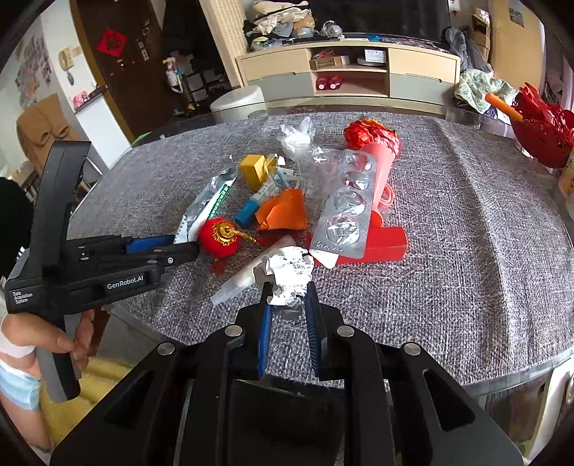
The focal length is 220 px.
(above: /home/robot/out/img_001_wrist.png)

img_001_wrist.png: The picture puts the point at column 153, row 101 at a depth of 172.9 cm.
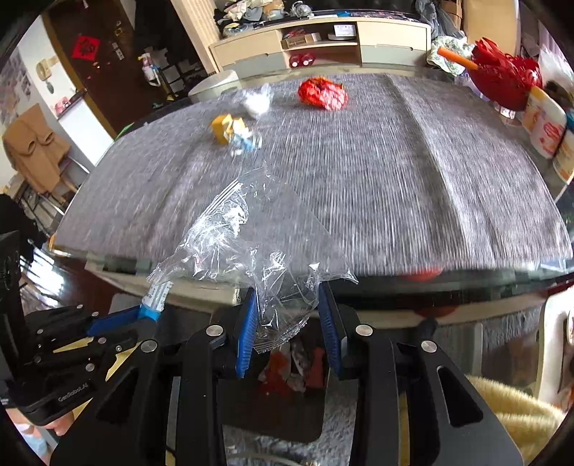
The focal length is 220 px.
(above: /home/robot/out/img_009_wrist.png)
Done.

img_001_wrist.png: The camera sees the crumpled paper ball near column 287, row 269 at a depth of 10.8 cm.
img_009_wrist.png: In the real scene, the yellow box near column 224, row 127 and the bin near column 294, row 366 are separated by 47.8 cm, point to point.
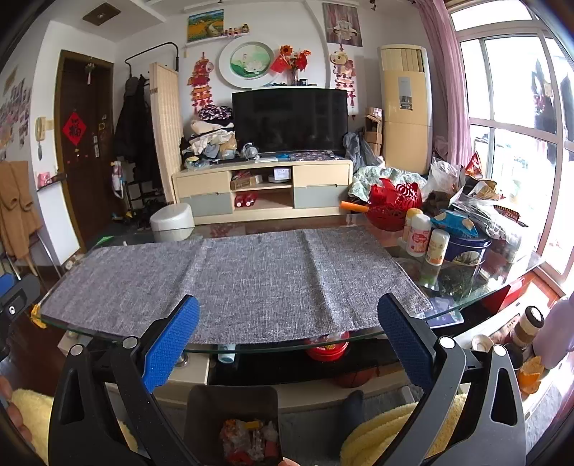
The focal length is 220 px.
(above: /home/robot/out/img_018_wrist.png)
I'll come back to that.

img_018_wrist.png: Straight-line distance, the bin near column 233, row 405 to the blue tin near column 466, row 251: 65.9 cm.
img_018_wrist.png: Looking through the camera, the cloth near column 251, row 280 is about 47.4 cm away.
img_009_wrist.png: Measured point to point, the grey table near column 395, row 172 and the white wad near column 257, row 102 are 21.7 cm apart.
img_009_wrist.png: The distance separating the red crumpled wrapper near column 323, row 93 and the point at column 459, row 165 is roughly 20.1 cm.
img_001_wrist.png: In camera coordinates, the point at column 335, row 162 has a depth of 18.6 cm.
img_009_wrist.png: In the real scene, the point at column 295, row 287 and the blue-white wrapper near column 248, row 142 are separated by 21.5 cm, point to point.
